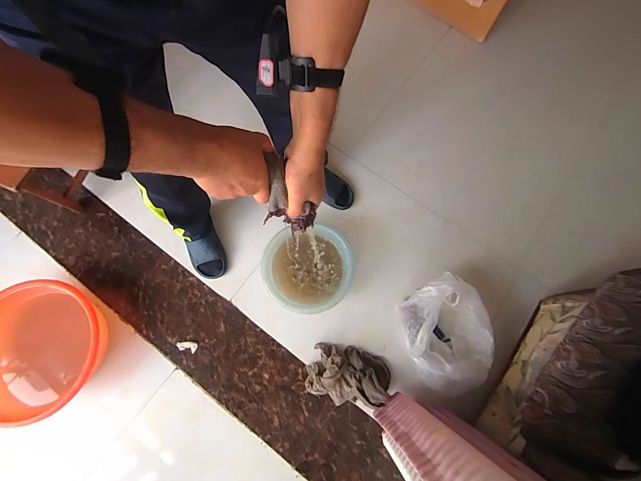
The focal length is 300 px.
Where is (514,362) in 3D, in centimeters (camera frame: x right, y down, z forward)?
(60.9, 38.2, 94.7)

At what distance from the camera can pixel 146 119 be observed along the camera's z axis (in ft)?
0.932

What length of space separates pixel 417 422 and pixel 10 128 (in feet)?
2.913

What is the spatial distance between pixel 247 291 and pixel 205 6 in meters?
0.855

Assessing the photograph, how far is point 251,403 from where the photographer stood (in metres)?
0.994

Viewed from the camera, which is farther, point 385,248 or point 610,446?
point 385,248

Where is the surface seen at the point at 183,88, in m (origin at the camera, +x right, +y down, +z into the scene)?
(-0.469, -0.520, 1.030)

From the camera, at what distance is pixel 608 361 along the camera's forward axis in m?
0.687

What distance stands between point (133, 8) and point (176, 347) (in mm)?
961

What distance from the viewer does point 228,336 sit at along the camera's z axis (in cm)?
105.1

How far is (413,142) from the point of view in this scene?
1.681 metres

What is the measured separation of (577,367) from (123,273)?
1380mm

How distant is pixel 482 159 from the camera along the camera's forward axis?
1.541m

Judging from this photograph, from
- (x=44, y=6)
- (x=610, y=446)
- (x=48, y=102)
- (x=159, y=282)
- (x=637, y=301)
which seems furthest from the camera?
(x=159, y=282)

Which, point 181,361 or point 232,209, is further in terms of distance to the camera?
point 232,209

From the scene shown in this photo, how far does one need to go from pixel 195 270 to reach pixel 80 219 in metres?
0.490

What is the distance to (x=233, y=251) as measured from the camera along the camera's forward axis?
113.7 centimetres

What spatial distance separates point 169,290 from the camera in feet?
3.570

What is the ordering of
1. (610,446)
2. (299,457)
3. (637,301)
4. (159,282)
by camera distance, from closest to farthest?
(610,446), (637,301), (299,457), (159,282)

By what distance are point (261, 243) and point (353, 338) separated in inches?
19.17

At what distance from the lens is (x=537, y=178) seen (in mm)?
1354

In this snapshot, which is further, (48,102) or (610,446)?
(610,446)

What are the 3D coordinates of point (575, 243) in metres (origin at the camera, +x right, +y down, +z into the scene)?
(1.003, 0.012, 1.185)
